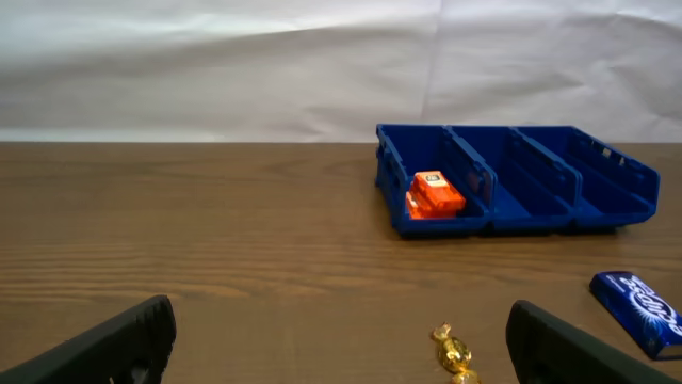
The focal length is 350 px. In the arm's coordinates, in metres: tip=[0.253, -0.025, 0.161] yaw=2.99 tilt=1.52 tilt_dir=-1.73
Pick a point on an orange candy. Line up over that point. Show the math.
Orange candy: at (434, 201)
Going straight down, the gripper lands: below the picture
Error right in the picture ≈ 0.102 m
Error up in the picture ≈ 0.272 m
Picture right, in the arm's axes = (cos(yaw), sin(yaw)) = (cos(2.99), sin(2.99)) = (-0.989, 0.151)
Picture up, in the arm's axes = (-sin(yaw), cos(yaw)) = (-0.151, -0.989)
Move = error right × picture right + error up × picture up = 0.102 × (-0.989, 0.151) + 0.272 × (-0.151, -0.989) = (-0.142, -0.254) m
New position = tip + move = (0.253, -0.025) + (-0.142, -0.254) = (0.111, -0.279) m
Distance to move = √((-0.142)² + (-0.254)²) = 0.291 m
Lined up already (within 0.02 m)? 0.291 ≥ 0.02, so no
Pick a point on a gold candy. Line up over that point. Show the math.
Gold candy: at (453, 353)
Going straight down, the gripper lands: below the picture
Error right in the picture ≈ 0.093 m
Error up in the picture ≈ 0.105 m
Picture right, in the arm's axes = (cos(yaw), sin(yaw)) = (cos(2.99), sin(2.99)) = (-0.989, 0.151)
Picture up, in the arm's axes = (-sin(yaw), cos(yaw)) = (-0.151, -0.989)
Move = error right × picture right + error up × picture up = 0.093 × (-0.989, 0.151) + 0.105 × (-0.151, -0.989) = (-0.108, -0.090) m
New position = tip + move = (0.253, -0.025) + (-0.108, -0.090) = (0.145, -0.115) m
Distance to move = √((-0.108)² + (-0.090)²) = 0.141 m
Lined up already (within 0.02 m)? 0.141 ≥ 0.02, so no
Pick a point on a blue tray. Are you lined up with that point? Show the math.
Blue tray: at (540, 177)
Going straight down, the gripper lands: below the picture
Error right in the picture ≈ 0.242 m
Error up in the picture ≈ 0.326 m
Picture right, in the arm's axes = (cos(yaw), sin(yaw)) = (cos(2.99), sin(2.99)) = (-0.989, 0.151)
Picture up, in the arm's axes = (-sin(yaw), cos(yaw)) = (-0.151, -0.989)
Move = error right × picture right + error up × picture up = 0.242 × (-0.989, 0.151) + 0.326 × (-0.151, -0.989) = (-0.289, -0.286) m
New position = tip + move = (0.253, -0.025) + (-0.289, -0.286) = (-0.036, -0.311) m
Distance to move = √((-0.289)² + (-0.286)²) = 0.407 m
Lined up (within 0.02 m)? 0.407 ≥ 0.02, so no
